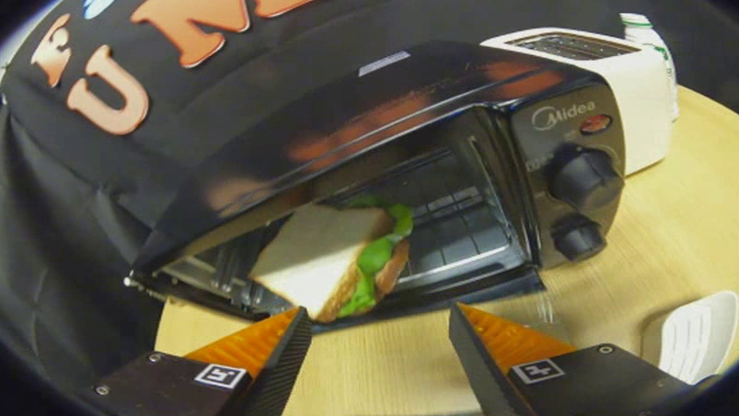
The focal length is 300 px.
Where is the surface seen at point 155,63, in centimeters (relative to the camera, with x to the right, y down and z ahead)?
(-45.6, -34.9, 44.6)

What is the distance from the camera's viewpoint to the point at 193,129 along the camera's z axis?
614mm

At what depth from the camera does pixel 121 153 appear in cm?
63.0

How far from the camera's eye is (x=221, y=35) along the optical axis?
16.93 inches

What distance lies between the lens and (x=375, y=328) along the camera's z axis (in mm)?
289

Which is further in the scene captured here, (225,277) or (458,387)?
(225,277)

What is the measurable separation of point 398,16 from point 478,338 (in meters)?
0.577

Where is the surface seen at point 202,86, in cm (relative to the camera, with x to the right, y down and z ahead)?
(-35.8, -29.6, 52.1)

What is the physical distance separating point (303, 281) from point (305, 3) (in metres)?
0.514

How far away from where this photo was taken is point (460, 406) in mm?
189

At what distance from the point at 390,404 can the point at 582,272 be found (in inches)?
8.56

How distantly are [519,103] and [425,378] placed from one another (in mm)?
253

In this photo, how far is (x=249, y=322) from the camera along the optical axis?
1.078ft

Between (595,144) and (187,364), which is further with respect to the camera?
(595,144)

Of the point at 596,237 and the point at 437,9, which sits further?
the point at 437,9

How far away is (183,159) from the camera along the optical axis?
0.691 meters

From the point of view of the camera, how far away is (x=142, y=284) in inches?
8.77

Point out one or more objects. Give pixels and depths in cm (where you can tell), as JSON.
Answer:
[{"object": "white spatula", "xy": [693, 340]}, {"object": "white toaster", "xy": [610, 77], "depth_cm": 14.9}, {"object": "toaster oven", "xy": [427, 141], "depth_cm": 12.7}, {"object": "oven door", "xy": [427, 306], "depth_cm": 24.8}, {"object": "sandwich", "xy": [334, 255], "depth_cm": 25.1}]
